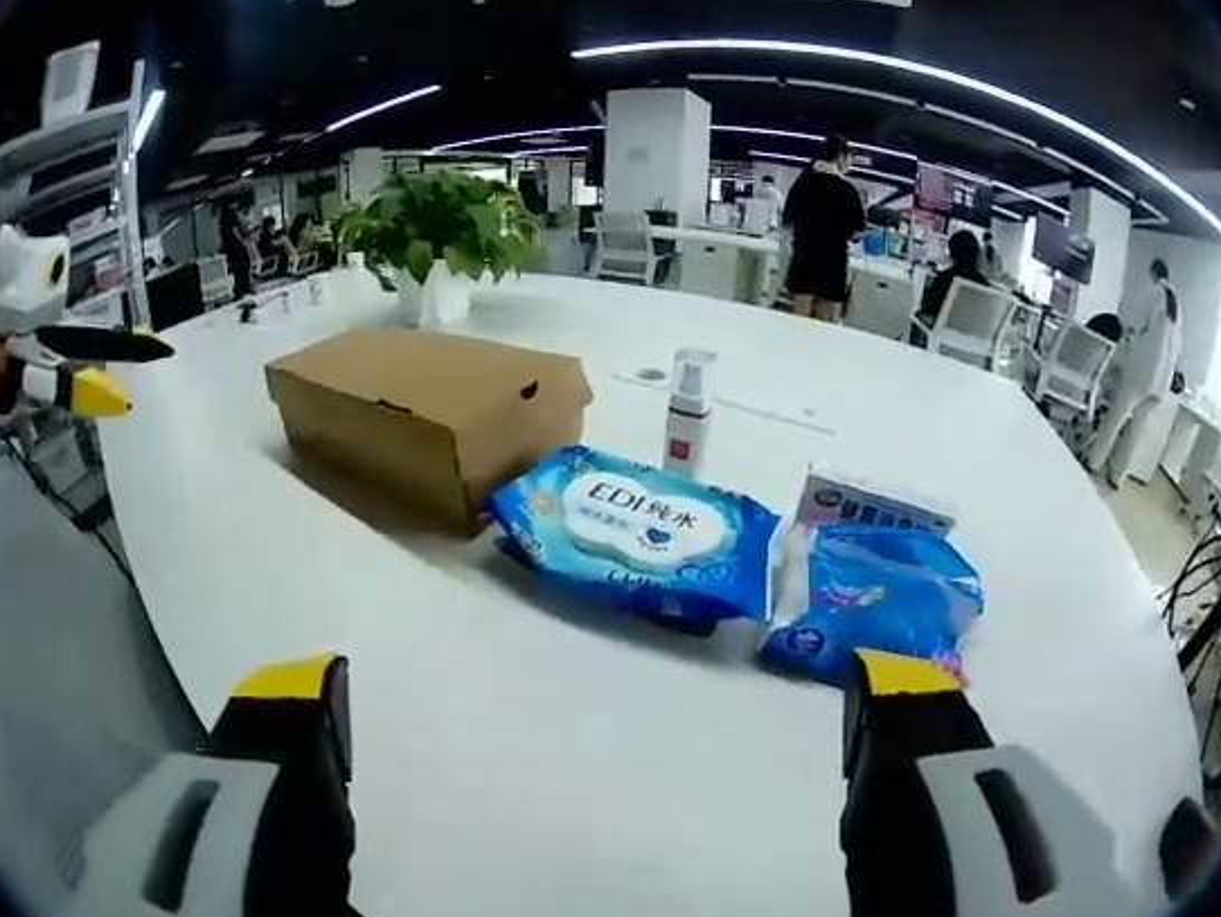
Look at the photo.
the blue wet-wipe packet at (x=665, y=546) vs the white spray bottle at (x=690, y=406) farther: The white spray bottle.
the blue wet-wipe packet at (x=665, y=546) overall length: 7.0 in.
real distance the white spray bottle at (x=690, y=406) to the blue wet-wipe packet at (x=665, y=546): 4.2 in.
